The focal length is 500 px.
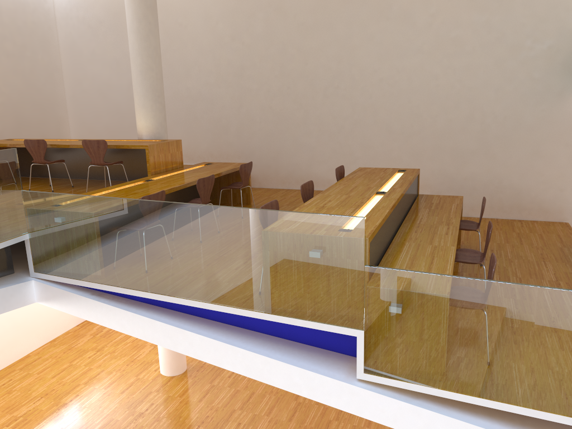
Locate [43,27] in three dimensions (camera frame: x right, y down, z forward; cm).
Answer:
(-440, -340, 899)

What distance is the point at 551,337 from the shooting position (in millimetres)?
2790

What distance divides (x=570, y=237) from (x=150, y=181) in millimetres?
5230

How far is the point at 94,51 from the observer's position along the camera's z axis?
358 inches

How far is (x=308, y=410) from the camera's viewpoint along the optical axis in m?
6.97

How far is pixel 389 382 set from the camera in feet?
10.8

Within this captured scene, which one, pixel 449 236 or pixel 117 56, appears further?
pixel 117 56

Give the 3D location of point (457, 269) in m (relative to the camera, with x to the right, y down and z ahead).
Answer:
(1.81, 0.58, 5.25)

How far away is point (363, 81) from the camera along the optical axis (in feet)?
24.7

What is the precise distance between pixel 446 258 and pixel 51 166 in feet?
20.9

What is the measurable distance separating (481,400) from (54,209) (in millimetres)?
3642

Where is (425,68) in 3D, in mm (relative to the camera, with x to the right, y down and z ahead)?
(2025, -2114, 7167)

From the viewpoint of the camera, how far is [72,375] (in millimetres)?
8329

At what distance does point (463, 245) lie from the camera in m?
6.06

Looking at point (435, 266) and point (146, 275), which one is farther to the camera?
point (146, 275)

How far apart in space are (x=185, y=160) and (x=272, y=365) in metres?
5.98

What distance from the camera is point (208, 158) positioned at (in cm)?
877

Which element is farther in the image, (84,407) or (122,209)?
(84,407)

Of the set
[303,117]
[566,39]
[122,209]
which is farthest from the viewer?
[303,117]

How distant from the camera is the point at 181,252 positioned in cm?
380

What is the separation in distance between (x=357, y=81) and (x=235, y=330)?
4895 mm

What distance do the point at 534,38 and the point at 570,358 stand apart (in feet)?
17.2

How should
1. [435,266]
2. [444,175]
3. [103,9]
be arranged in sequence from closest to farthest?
[435,266] → [444,175] → [103,9]
